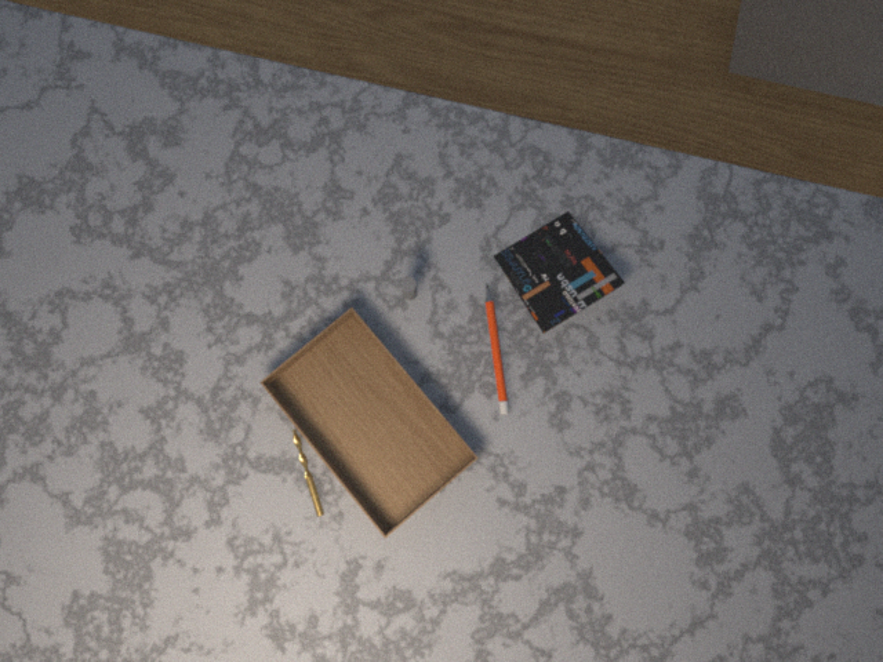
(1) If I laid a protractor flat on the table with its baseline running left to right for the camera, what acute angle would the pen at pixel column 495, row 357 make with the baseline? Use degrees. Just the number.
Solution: 83
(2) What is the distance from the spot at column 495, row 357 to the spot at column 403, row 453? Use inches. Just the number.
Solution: 5.4
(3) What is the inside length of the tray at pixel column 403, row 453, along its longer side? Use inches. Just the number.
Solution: 7.7
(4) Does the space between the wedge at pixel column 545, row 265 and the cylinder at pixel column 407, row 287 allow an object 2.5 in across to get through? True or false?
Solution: true
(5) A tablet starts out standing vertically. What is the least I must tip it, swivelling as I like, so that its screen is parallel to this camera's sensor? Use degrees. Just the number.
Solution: 81
